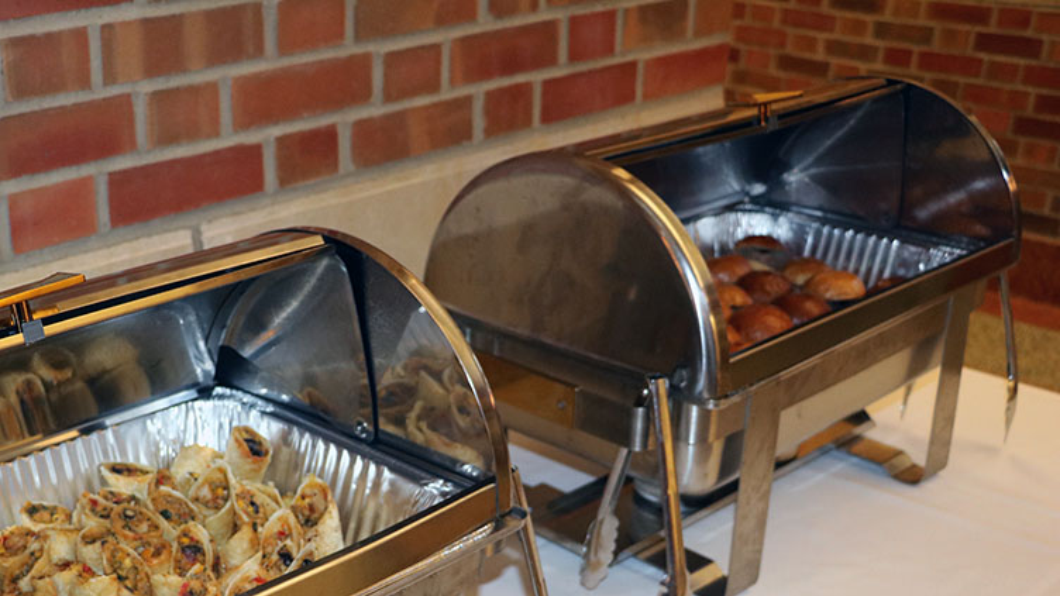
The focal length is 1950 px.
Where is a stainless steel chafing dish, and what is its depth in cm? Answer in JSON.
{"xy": [658, 320], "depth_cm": 152.1}
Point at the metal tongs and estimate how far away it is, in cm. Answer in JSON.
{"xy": [674, 530], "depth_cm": 149.7}
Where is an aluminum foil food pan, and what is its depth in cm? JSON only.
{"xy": [68, 481], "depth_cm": 143.9}
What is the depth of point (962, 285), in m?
1.719
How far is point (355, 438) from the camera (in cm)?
141.1
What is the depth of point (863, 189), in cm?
188.8
